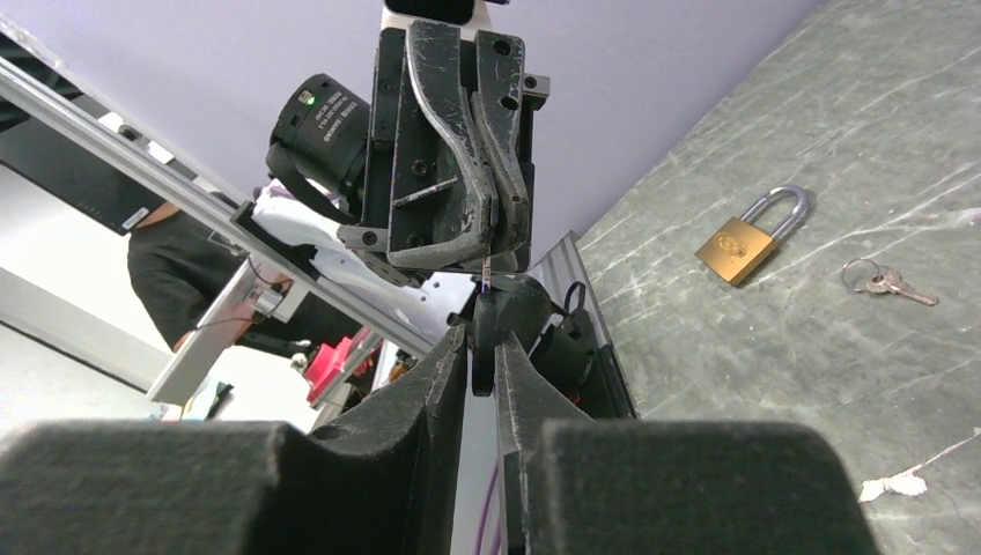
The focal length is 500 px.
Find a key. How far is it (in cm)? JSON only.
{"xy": [887, 282], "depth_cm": 32.5}
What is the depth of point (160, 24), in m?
0.640
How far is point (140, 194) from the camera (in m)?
0.797
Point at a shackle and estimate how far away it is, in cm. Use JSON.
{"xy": [788, 190], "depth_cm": 44.3}
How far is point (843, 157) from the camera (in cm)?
42.2
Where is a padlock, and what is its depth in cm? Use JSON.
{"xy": [737, 249], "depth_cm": 43.6}
